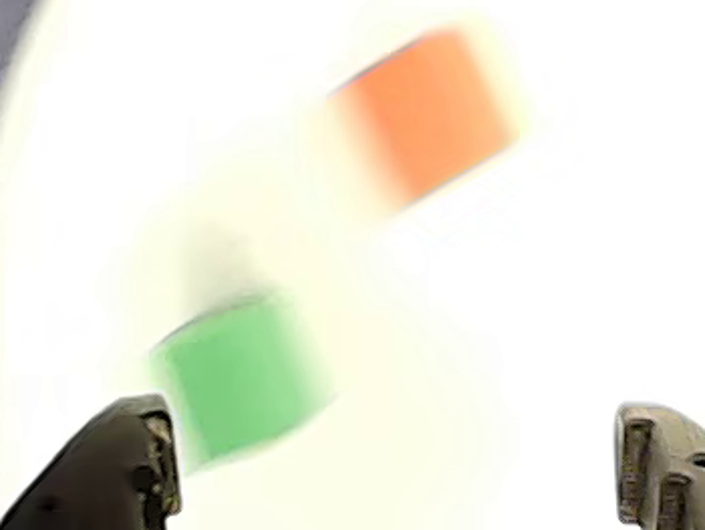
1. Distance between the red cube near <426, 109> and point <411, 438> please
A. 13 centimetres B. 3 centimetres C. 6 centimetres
C
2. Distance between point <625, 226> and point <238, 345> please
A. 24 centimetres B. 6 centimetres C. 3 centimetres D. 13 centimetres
B
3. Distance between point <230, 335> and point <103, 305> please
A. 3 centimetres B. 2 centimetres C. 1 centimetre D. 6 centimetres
A
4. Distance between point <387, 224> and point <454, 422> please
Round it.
4 centimetres
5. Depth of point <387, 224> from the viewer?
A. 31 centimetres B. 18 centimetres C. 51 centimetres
B
